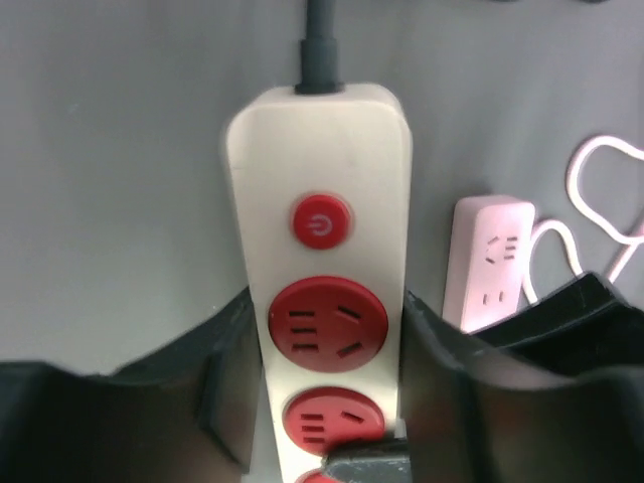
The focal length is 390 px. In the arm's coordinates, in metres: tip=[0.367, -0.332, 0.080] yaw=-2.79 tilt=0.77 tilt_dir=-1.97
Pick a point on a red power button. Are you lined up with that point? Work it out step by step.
Red power button: at (320, 216)
Going straight down, the gripper lands at: (264, 246)
Error right in the picture ≈ -0.024 m (as if seen from straight overhead; perspective puts the point's pixel right of the landing spot)
Error up in the picture ≈ 0.042 m
Picture right, in the arm's axes = (cos(yaw), sin(yaw)) = (cos(-2.79), sin(-2.79)) = (-0.939, -0.344)
Picture up, in the arm's axes = (-sin(yaw), cos(yaw)) = (0.344, -0.939)
Move = error right × picture right + error up × picture up = -0.024 × (-0.939, -0.344) + 0.042 × (0.344, -0.939) = (0.037, -0.031) m
Goal = tip + move = (0.367, -0.332) + (0.037, -0.031) = (0.404, -0.363) m
Length of the move = √(0.037² + (-0.031)²) = 0.048 m
Lined up (within 0.02 m)? 0.048 ≥ 0.02, so no
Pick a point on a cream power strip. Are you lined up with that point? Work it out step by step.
Cream power strip: at (320, 163)
Going straight down, the gripper lands at: (264, 246)
Error right in the picture ≈ -0.025 m (as if seen from straight overhead; perspective puts the point's pixel right of the landing spot)
Error up in the picture ≈ 0.055 m
Picture right, in the arm's axes = (cos(yaw), sin(yaw)) = (cos(-2.79), sin(-2.79)) = (-0.939, -0.344)
Picture up, in the arm's axes = (-sin(yaw), cos(yaw)) = (0.344, -0.939)
Move = error right × picture right + error up × picture up = -0.025 × (-0.939, -0.344) + 0.055 × (0.344, -0.939) = (0.042, -0.043) m
Goal = tip + move = (0.367, -0.332) + (0.042, -0.043) = (0.409, -0.375) m
Length of the move = √(0.042² + (-0.043)²) = 0.060 m
Lined up (within 0.02 m)? 0.060 ≥ 0.02, so no
